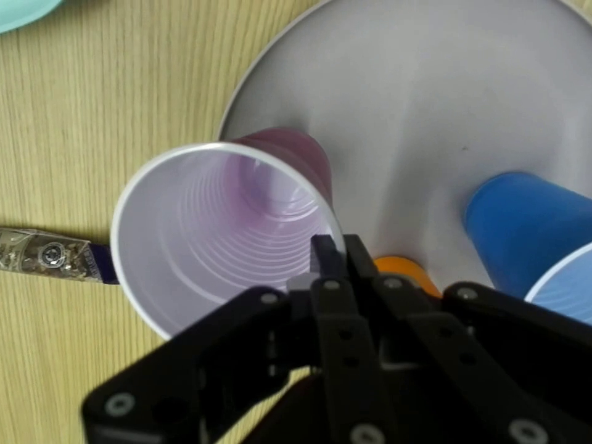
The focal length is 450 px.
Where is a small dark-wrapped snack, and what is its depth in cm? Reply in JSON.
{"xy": [30, 251], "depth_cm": 33.6}
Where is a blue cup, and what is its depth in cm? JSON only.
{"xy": [559, 244], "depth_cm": 20.1}
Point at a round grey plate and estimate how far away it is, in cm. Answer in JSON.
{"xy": [446, 93], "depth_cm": 28.1}
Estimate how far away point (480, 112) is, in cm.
28.3
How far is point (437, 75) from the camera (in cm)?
27.8
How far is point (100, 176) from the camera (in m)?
0.33
